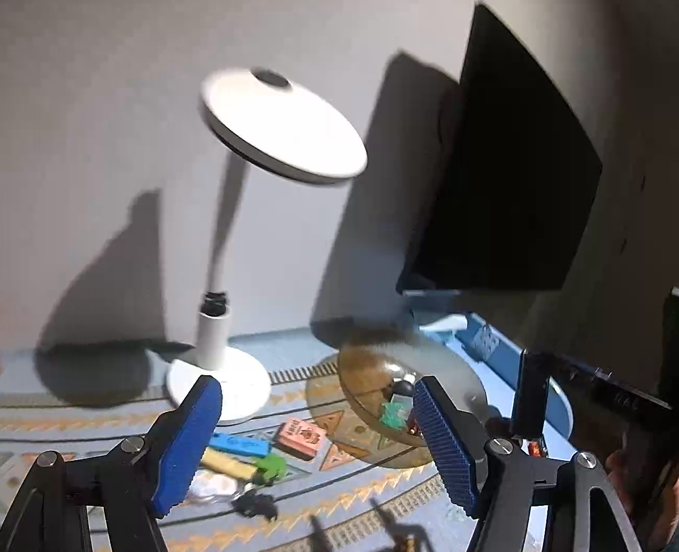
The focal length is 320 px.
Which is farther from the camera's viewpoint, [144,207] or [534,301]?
[534,301]

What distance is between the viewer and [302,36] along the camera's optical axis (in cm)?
35.9

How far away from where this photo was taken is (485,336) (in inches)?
28.76

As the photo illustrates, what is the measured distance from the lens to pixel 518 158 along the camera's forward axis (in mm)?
554

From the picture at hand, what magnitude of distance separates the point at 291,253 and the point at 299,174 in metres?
0.309

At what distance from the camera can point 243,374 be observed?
0.464 metres

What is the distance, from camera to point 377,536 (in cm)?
29.0

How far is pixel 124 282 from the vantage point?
0.393 metres

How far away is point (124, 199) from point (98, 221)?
4.7 centimetres

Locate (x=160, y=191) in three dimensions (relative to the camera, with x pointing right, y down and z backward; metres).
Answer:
(-0.234, -0.116, -0.369)

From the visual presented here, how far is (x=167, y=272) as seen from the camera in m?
0.426

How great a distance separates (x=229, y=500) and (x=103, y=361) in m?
0.296

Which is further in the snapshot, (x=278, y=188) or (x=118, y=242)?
(x=278, y=188)

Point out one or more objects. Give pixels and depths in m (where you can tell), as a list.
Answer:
- white desk lamp [234, 381]: 0.447 m
- amber ribbed glass plate [360, 381]
- patterned mat [108, 428]: 0.303 m
- orange card box [301, 436]: 0.388 m
- black monitor [512, 181]: 0.576 m
- yellow stick [229, 465]: 0.309 m

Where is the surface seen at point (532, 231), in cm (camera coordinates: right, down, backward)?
(49.6, -11.9, -71.7)

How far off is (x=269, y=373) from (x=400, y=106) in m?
0.504

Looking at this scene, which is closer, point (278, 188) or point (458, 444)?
point (458, 444)

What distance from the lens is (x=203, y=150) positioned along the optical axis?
377 millimetres
